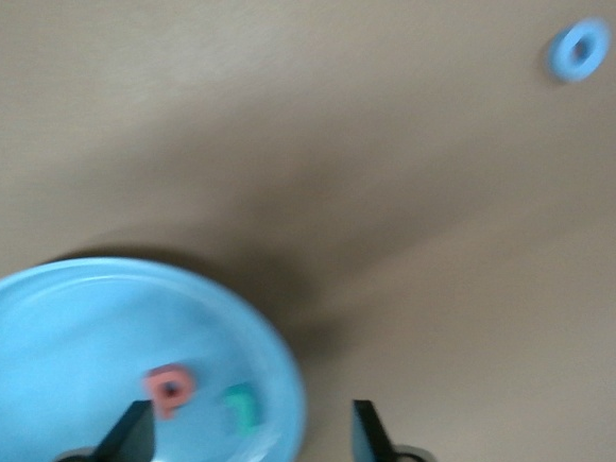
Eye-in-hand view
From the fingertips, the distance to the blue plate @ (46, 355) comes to 13.3 cm.
